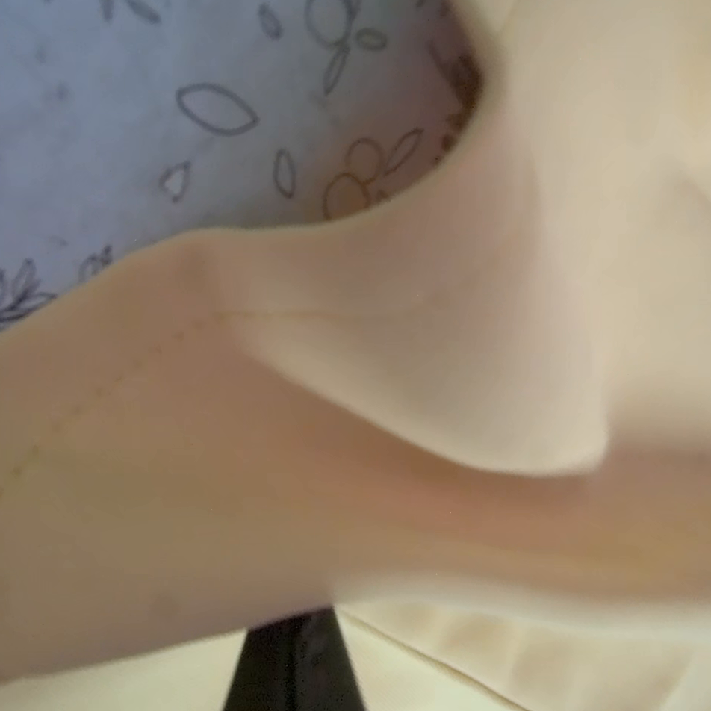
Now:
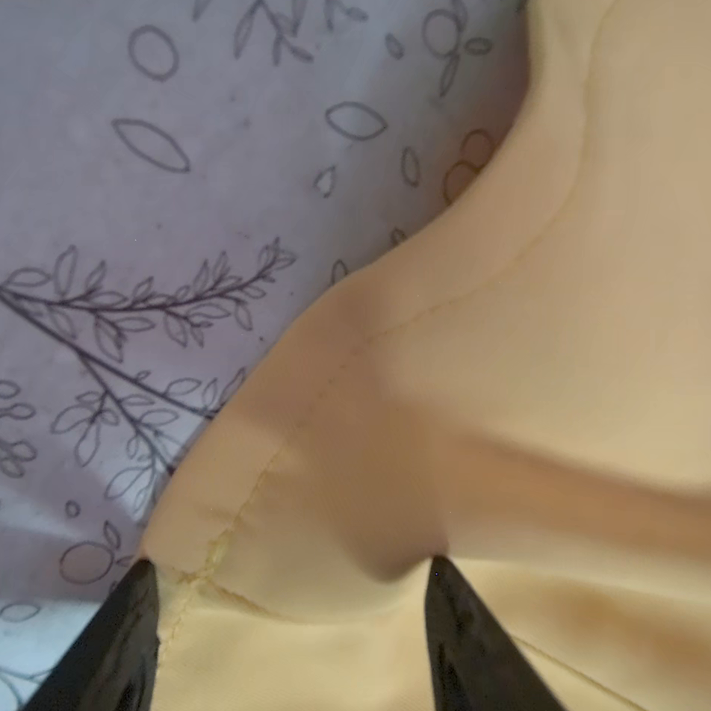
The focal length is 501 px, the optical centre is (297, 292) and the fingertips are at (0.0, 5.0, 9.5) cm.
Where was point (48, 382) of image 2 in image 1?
out of view
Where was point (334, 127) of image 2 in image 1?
[189, 113]
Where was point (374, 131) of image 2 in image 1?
[241, 125]
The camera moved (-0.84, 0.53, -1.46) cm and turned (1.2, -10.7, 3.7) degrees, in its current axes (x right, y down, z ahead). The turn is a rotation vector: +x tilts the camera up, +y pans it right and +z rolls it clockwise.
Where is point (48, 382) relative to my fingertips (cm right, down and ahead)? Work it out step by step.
Same point in image 1: out of view, so can't triangulate
Depth by eye ≈ 7.5 cm
Right of the camera = (x - centre x) · depth / focal length = (48 - 297) · 7.5 / 501 = -3.7 cm
Down from the camera = (y - centre y) · depth / focal length = (382 - 292) · 7.5 / 501 = 1.3 cm
From the fingertips = (right, down, depth) - fingertips = (-3.7, 1.3, 7.5) - (0.0, 5.0, 9.5) = (-3.7, -3.7, -2.0) cm
Between the fingers? no
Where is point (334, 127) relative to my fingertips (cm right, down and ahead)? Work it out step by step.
Same point in image 1: (189, 113)
Lens distortion: small
Corrected for the turn = (189, 113) rotated by (-1.2, 10.7, -3.7) degrees = (274, 133)
Disparity in x = 274 - 334 = -60 px
Pixels from centre = 274 - 297 = -23 px
Depth = (focal length · move right - pixels from centre · move ahead) / disparity = (501 · (-0.84) - (-23) · (-1.46)) / (-60) = (-420.84 - 33.58) / (-60) = -454.42 / (-60) = 7.6 cm
Right of the camera ≈ 0.6 cm
Down from the camera ≈ -2.3 cm
From the fingertips = (right, down, depth) - fingertips = (0.6, -2.3, 7.6) - (0.0, 5.0, 9.5) = (0.6, -7.3, -1.9) cm
Between the fingers? no
